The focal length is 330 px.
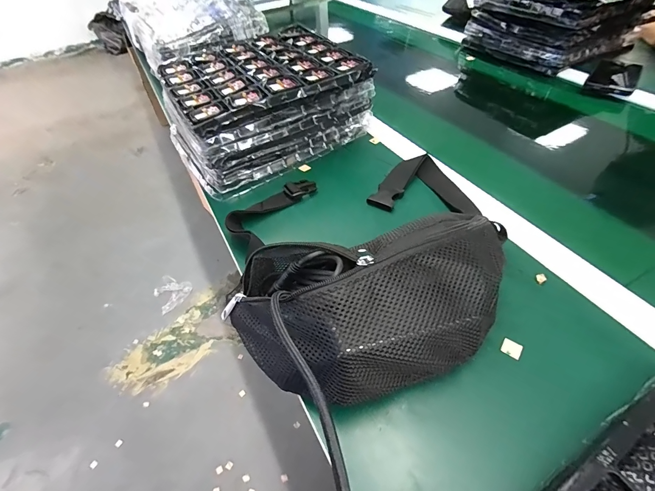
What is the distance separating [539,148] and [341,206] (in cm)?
93.0

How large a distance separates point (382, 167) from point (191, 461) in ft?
2.983

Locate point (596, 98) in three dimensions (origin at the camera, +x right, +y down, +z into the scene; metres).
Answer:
(0.521, -0.284, 0.634)

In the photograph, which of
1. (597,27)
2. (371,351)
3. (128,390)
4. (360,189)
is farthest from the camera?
(128,390)

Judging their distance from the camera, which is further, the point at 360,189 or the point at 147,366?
the point at 147,366

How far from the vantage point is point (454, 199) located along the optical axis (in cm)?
44.0

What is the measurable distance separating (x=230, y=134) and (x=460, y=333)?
1.202 feet

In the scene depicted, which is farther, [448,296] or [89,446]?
[89,446]

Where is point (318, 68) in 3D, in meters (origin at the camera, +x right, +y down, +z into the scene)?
(-0.014, -0.272, 0.502)

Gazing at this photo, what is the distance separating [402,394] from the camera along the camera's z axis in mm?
293

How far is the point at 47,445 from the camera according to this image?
930 mm

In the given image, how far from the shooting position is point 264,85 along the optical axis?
46.4 centimetres

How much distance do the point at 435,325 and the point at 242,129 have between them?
1.149 feet

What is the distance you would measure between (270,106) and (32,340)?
1285mm

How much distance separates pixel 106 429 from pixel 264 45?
1.071 metres

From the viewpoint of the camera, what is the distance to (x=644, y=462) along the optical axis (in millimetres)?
228

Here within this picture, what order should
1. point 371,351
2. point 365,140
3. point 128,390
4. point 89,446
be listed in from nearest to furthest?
point 371,351 < point 365,140 < point 89,446 < point 128,390

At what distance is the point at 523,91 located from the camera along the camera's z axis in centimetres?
73.7

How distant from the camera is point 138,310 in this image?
3.964 ft

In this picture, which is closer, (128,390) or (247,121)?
(247,121)

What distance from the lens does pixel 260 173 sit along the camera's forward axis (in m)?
0.498

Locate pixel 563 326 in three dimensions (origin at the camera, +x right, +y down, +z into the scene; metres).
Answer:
(0.230, 0.079, 0.319)

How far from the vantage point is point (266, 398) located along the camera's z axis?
953 mm
